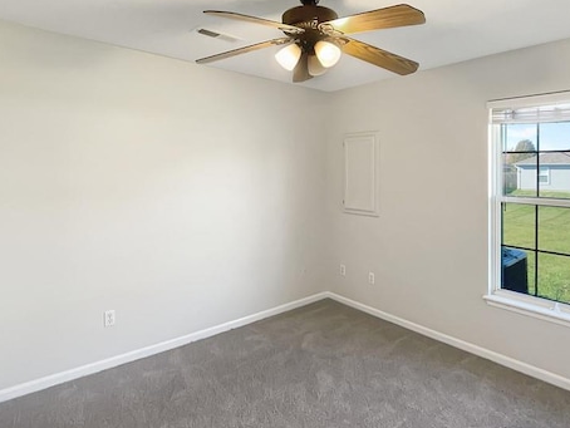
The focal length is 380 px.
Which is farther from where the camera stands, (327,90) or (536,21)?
(327,90)

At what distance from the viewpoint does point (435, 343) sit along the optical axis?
11.0 feet

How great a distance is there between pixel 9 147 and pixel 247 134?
186 cm

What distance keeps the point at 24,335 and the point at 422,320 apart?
3158 millimetres

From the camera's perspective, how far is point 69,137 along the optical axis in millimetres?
2771

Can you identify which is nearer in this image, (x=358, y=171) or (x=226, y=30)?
(x=226, y=30)

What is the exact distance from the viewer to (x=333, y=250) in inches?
176

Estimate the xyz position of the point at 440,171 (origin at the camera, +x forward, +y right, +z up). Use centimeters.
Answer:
(331, 137, 38)

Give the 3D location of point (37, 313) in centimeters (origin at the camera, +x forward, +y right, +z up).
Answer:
(273, -168, -68)

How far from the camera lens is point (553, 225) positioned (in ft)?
9.06

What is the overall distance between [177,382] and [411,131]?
9.40ft

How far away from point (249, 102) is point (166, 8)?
60.4 inches

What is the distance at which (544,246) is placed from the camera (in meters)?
2.82

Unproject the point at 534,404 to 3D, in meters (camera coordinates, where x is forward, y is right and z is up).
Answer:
(2.43, 1.62, -1.24)

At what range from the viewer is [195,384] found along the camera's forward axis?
9.14ft

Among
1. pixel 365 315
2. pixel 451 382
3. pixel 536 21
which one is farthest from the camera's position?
pixel 365 315

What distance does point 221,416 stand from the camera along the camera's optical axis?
2420 millimetres

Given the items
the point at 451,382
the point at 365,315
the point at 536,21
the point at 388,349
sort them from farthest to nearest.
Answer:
the point at 365,315 → the point at 388,349 → the point at 451,382 → the point at 536,21

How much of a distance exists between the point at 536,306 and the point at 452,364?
30.3 inches

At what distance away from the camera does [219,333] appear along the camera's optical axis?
362 centimetres

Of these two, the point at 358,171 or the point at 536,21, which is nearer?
the point at 536,21

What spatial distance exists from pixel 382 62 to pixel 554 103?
4.64 ft

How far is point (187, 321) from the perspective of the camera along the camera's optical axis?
11.3 feet
